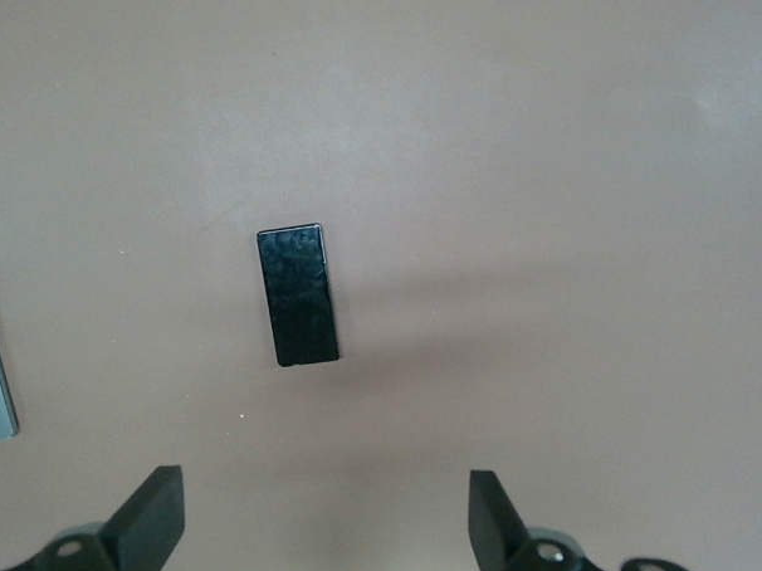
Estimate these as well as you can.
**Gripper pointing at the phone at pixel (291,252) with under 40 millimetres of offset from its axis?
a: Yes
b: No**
b

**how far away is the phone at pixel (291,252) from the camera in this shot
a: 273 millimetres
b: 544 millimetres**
b

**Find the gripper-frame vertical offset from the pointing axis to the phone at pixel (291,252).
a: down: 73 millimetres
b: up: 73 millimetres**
b

